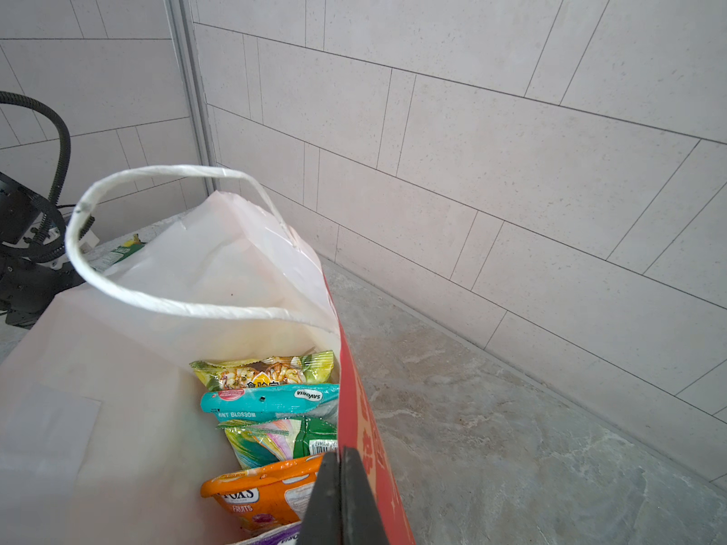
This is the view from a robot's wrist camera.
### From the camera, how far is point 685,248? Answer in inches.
approximately 13.9 inches

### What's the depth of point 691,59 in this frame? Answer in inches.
approximately 11.8 inches

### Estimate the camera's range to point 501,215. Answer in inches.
approximately 17.4 inches

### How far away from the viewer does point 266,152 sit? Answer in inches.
approximately 25.6 inches

